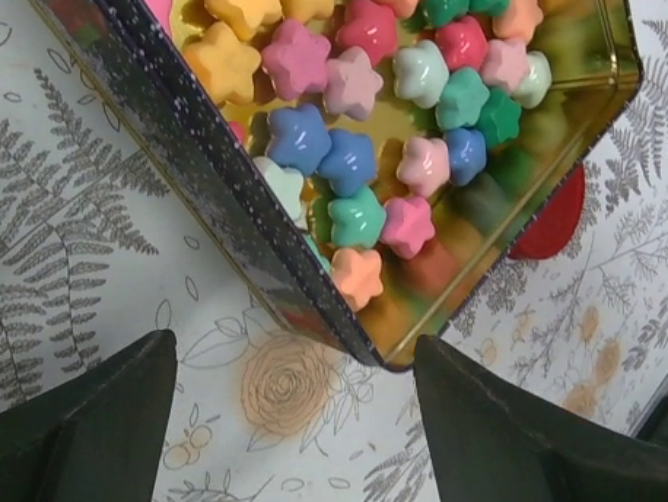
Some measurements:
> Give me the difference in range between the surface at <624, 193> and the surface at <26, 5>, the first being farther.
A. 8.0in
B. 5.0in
A.
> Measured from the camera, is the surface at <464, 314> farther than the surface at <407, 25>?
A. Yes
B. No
A.
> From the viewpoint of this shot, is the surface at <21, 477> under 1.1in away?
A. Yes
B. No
B.
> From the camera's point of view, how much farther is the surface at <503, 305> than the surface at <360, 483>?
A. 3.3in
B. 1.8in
B.
